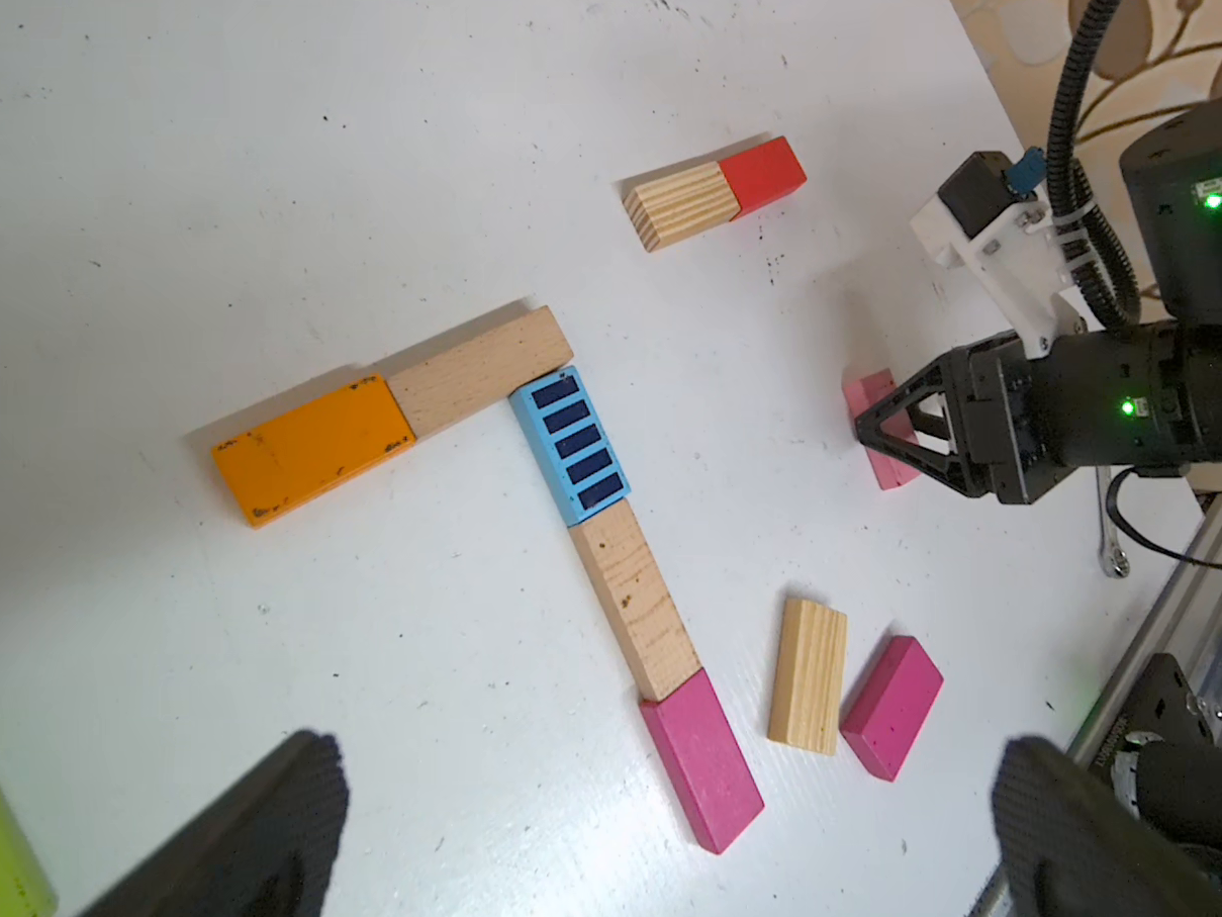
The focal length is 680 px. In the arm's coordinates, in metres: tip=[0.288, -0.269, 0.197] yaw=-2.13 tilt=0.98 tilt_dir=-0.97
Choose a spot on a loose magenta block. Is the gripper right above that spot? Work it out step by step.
Loose magenta block: at (891, 704)
Going straight down, the gripper lands at: (414, 722)
Offset right in the image ≈ 0.220 m
Offset up in the image ≈ 0.002 m
Image right, in the arm's axes = (cos(yaw), sin(yaw)) = (cos(-2.13), sin(-2.13)) = (-0.531, -0.848)
Image up, in the arm's axes = (-sin(yaw), cos(yaw)) = (0.848, -0.531)
Move = offset right × image right + offset up × image up = 0.220 × (-0.531, -0.848) + 0.002 × (0.848, -0.531) = (-0.115, -0.188) m
New position = tip + move = (0.288, -0.269) + (-0.115, -0.188) = (0.173, -0.457) m
Distance to move = √((-0.115)² + (-0.188)²) = 0.220 m
Lined up (within 0.02 m)? 0.220 ≥ 0.02, so no
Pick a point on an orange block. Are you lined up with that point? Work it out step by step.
Orange block: at (310, 449)
Going straight down, the gripper lands at: (414, 722)
Offset right in the image ≈ -0.048 m
Offset up in the image ≈ 0.081 m
Image right, in the arm's axes = (cos(yaw), sin(yaw)) = (cos(-2.13), sin(-2.13)) = (-0.531, -0.848)
Image up, in the arm's axes = (-sin(yaw), cos(yaw)) = (0.848, -0.531)
Move = offset right × image right + offset up × image up = -0.048 × (-0.531, -0.848) + 0.081 × (0.848, -0.531) = (0.094, -0.002) m
New position = tip + move = (0.288, -0.269) + (0.094, -0.002) = (0.382, -0.271) m
Distance to move = √(0.094² + (-0.002)²) = 0.094 m
Lined up (within 0.02 m)? 0.094 ≥ 0.02, so no
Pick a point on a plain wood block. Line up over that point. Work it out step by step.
Plain wood block: at (482, 368)
Going straight down, the gripper lands at: (414, 722)
Offset right in the image ≈ 0.006 m
Offset up in the image ≈ 0.121 m
Image right, in the arm's axes = (cos(yaw), sin(yaw)) = (cos(-2.13), sin(-2.13)) = (-0.531, -0.848)
Image up, in the arm's axes = (-sin(yaw), cos(yaw)) = (0.848, -0.531)
Move = offset right × image right + offset up × image up = 0.006 × (-0.531, -0.848) + 0.121 × (0.848, -0.531) = (0.099, -0.069) m
New position = tip + move = (0.288, -0.269) + (0.099, -0.069) = (0.387, -0.338) m
Distance to move = √(0.099² + (-0.069)²) = 0.121 m
Lined up to begin with (within 0.02 m)? 0.121 ≥ 0.02, so no
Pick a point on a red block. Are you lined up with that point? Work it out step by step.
Red block: at (760, 176)
Going straight down, the gripper lands at: (414, 722)
Offset right in the image ≈ 0.146 m
Offset up in the image ≈ 0.259 m
Image right, in the arm's axes = (cos(yaw), sin(yaw)) = (cos(-2.13), sin(-2.13)) = (-0.531, -0.848)
Image up, in the arm's axes = (-sin(yaw), cos(yaw)) = (0.848, -0.531)
Move = offset right × image right + offset up × image up = 0.146 × (-0.531, -0.848) + 0.259 × (0.848, -0.531) = (0.142, -0.261) m
New position = tip + move = (0.288, -0.269) + (0.142, -0.261) = (0.430, -0.530) m
Distance to move = √(0.142² + (-0.261)²) = 0.297 m
Lined up (within 0.02 m)? 0.297 ≥ 0.02, so no
